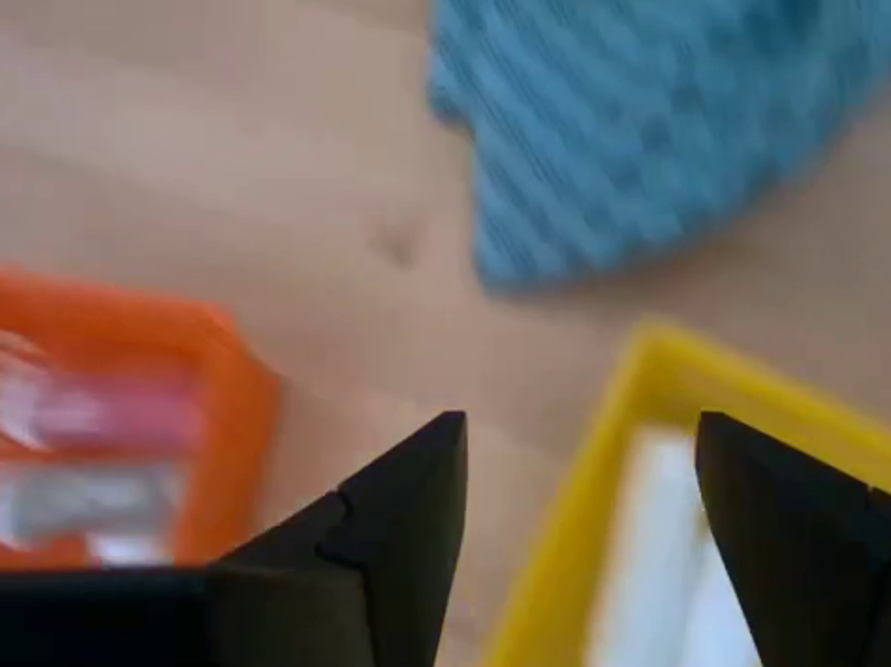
Is the gripper lined up with the yellow tray at (814, 418) to within 40 mm? True or false? false
Tell me how much farther the gripper must advance to line up with the yellow tray at (814, 418). Report lengths in millimeters. 47
